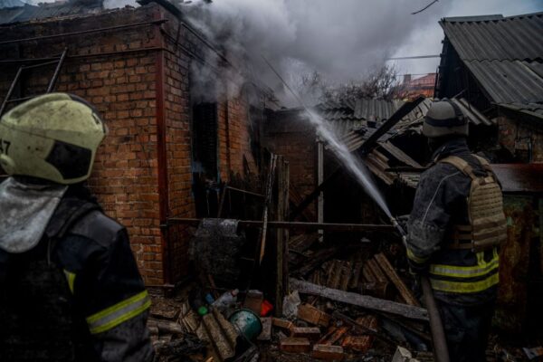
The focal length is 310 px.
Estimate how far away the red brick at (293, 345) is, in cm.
351.4
